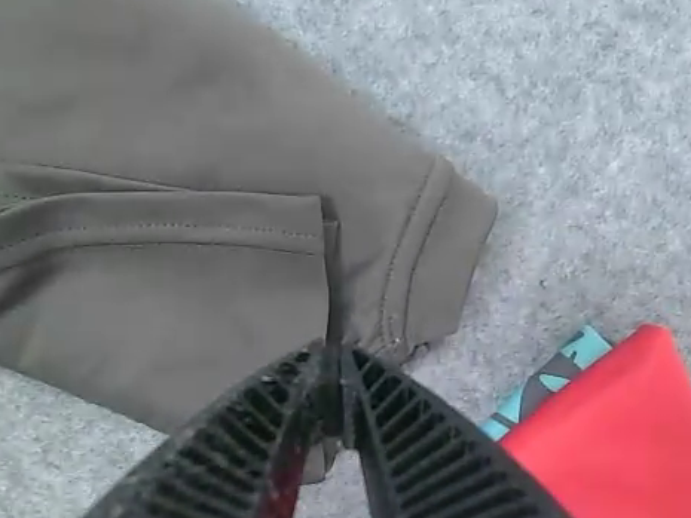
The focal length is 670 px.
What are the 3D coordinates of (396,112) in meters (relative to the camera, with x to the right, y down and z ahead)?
(0.017, -0.051, 0.232)

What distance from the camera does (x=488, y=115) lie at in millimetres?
236

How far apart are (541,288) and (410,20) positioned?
0.107m

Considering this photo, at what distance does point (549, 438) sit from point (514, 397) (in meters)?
0.027

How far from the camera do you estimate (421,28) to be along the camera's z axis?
9.01 inches

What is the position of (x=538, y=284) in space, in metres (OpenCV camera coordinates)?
(0.072, 0.009, 0.248)

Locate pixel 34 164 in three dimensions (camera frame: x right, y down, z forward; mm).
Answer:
(-99, -30, 223)

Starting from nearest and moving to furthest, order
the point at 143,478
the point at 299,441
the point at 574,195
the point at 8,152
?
the point at 143,478 < the point at 299,441 < the point at 8,152 < the point at 574,195

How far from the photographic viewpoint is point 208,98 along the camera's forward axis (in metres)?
0.225

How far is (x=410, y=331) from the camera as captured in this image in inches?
8.94

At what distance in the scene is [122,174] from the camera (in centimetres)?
22.6

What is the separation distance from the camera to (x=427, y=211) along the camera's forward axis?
0.725ft

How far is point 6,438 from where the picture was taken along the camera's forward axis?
0.236 m

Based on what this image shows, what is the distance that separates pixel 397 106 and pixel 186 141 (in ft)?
0.235

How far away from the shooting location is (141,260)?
231 millimetres

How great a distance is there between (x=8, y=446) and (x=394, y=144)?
0.168 m

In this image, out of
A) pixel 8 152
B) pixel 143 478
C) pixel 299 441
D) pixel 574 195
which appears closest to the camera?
pixel 143 478

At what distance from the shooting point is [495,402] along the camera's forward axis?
254mm

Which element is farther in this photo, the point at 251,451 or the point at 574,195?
the point at 574,195

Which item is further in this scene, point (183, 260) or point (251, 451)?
point (183, 260)

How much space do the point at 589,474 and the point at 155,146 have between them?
0.182 metres

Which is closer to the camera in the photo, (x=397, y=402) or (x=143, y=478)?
(x=143, y=478)

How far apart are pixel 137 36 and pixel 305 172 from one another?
67mm
